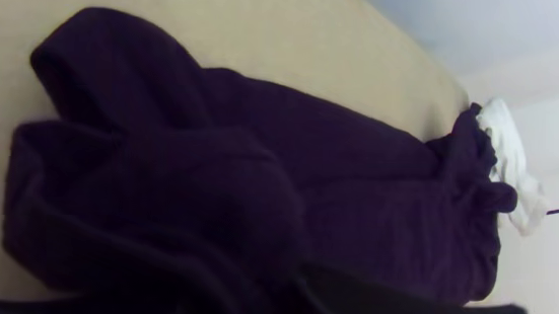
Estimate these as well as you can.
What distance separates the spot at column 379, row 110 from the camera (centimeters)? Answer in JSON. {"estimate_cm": 32.2}
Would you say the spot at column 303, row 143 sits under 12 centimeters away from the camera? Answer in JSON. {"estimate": false}
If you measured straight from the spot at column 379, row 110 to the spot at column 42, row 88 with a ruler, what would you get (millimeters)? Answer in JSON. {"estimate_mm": 284}
